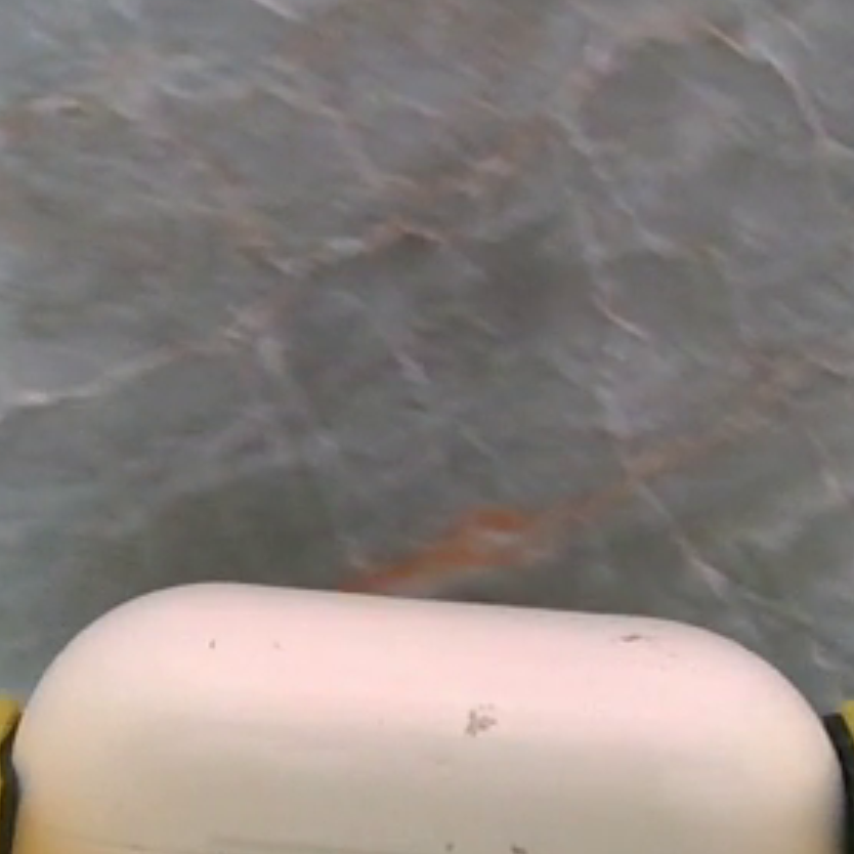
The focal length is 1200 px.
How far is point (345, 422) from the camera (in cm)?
12.0
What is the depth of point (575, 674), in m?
0.07
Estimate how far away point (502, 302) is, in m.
0.12
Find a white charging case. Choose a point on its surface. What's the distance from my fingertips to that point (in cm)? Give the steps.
Where the fingertips would meet: pixel (453, 773), depth ≈ 9.3 cm
White charging case: pixel (336, 830), depth ≈ 6.9 cm
Ahead = object depth - fingertip depth = 6.9 - 9.3 = -2.4 cm
Right of the fingertips ≈ -0.7 cm
Down from the fingertips ≈ -0.6 cm
Distance = √(ahead² + right² + down²) = √((-2.4)² + (-0.7)² + (-0.6)²) = 2.6 cm
